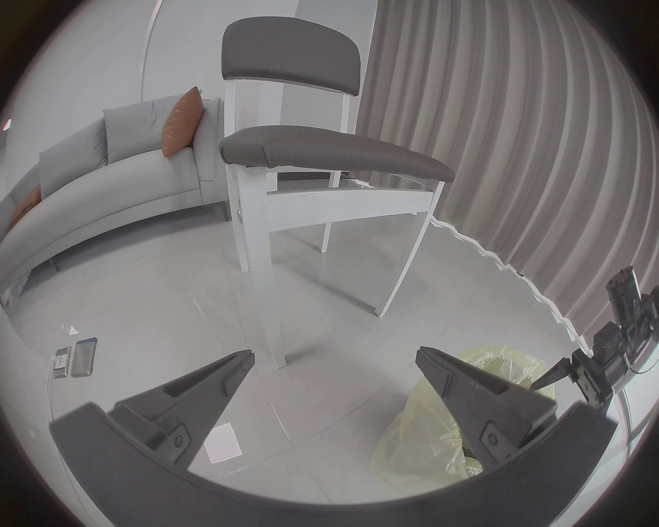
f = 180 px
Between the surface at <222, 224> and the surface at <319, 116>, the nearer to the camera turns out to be the surface at <222, 224>.
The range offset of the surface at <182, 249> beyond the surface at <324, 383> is 28.3 cm.
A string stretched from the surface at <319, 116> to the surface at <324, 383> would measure 201.7 cm.
